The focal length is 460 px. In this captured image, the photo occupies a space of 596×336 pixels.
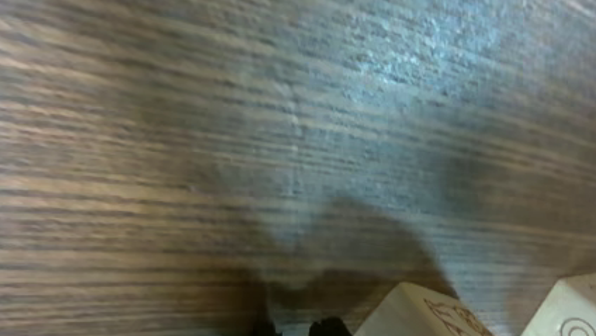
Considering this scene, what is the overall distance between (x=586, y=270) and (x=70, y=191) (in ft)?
0.493

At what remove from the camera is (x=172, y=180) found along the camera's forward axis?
0.227ft

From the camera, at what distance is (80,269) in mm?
70

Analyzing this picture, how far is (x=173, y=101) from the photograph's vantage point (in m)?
0.063

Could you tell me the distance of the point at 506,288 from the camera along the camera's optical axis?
0.128 meters

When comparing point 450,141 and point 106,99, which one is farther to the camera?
point 450,141

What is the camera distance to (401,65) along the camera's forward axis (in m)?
0.076

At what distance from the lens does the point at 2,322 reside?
0.227 ft

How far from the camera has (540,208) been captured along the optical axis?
0.375ft

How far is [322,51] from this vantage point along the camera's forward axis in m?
0.069

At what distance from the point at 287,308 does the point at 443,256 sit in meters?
0.040

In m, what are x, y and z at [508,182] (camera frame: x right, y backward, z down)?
(0.048, -0.103, 0.003)

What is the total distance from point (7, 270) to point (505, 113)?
0.300 ft

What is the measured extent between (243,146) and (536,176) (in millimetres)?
74

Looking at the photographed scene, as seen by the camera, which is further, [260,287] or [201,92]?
[260,287]

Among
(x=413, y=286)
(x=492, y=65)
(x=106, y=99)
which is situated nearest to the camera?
(x=106, y=99)

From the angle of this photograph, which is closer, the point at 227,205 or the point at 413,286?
the point at 227,205

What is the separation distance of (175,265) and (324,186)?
0.029 m

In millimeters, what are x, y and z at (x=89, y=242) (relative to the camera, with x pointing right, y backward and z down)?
(-31, -68, 11)

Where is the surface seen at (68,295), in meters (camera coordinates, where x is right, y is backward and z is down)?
(-0.036, -0.071, 0.020)

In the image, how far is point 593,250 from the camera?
0.138m

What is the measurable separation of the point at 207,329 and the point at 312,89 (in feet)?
0.166

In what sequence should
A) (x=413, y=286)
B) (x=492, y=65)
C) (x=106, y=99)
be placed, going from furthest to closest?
(x=413, y=286), (x=492, y=65), (x=106, y=99)
